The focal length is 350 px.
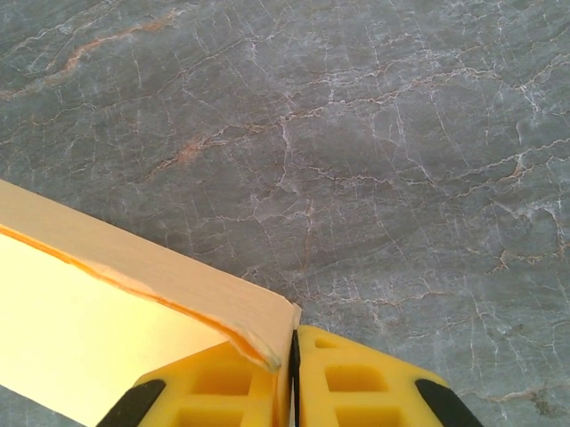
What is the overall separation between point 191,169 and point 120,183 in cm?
4.7

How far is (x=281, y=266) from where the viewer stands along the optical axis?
20.0cm

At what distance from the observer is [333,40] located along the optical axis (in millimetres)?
225

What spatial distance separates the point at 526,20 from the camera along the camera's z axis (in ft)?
0.707

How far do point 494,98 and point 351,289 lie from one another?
143 millimetres

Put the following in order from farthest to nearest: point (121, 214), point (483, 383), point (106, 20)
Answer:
point (106, 20) → point (121, 214) → point (483, 383)

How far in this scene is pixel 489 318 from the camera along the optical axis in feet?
0.603

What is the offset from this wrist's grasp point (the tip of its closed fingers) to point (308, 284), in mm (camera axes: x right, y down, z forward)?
(11, 6, 103)

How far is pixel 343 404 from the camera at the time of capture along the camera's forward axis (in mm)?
57

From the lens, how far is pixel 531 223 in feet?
0.628

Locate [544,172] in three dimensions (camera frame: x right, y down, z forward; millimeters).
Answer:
(146, -22, 196)

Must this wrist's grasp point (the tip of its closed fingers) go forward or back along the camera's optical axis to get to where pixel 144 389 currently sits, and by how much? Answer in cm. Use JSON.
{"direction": "back", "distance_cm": 3.3}

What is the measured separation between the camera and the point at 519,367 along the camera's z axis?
0.584 ft

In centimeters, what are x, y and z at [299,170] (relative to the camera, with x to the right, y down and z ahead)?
(0.7, -2.4, 21.0)

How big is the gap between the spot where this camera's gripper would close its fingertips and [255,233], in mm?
115

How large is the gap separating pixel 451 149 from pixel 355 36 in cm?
9.5

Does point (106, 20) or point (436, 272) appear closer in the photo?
point (436, 272)

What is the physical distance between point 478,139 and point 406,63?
0.212 ft

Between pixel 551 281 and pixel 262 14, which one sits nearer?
pixel 551 281

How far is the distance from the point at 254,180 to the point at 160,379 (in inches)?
6.15

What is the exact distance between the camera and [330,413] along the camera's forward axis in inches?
2.12

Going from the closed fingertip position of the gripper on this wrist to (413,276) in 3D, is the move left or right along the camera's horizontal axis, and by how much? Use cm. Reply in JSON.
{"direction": "right", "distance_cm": 6.9}

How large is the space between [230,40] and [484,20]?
16.4 centimetres

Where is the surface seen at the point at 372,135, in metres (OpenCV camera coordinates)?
(0.051, -0.045, 0.210)

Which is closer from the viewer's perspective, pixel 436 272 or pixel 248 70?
pixel 436 272

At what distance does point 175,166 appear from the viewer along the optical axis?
0.218 m

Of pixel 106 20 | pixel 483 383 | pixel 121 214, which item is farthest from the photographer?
pixel 106 20
